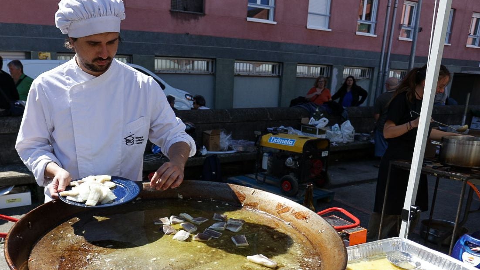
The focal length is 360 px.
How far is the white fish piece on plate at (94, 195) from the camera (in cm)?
162.4
